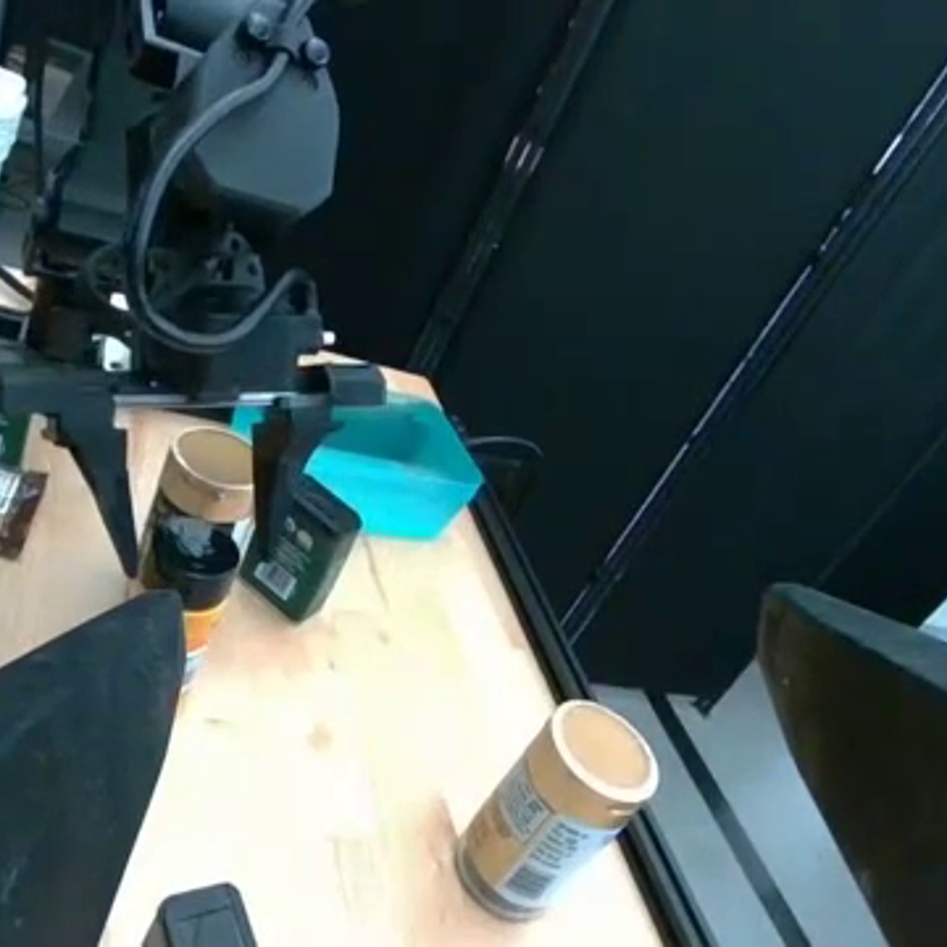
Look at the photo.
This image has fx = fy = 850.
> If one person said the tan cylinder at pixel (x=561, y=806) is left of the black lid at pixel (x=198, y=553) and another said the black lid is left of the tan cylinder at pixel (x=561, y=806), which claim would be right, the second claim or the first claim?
the second claim
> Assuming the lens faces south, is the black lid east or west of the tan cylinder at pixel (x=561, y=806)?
east
